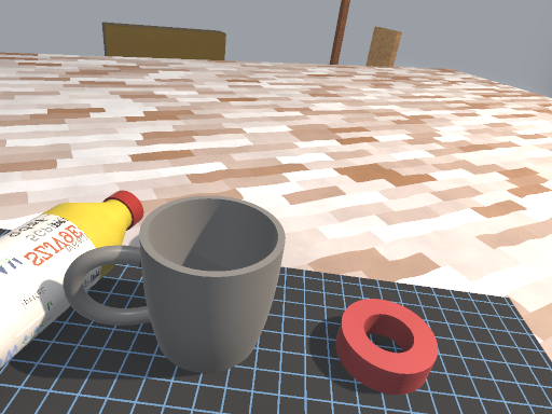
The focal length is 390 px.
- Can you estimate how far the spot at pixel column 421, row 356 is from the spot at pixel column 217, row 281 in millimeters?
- 137mm
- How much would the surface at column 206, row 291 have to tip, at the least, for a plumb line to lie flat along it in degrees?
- 0 degrees
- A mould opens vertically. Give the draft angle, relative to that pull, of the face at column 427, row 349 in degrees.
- 90 degrees
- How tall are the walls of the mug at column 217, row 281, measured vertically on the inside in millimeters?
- 77mm
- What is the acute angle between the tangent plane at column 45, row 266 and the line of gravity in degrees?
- 43 degrees
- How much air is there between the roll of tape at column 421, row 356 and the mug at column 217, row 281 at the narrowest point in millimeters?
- 48mm
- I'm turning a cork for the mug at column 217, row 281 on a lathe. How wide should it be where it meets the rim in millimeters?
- 72mm
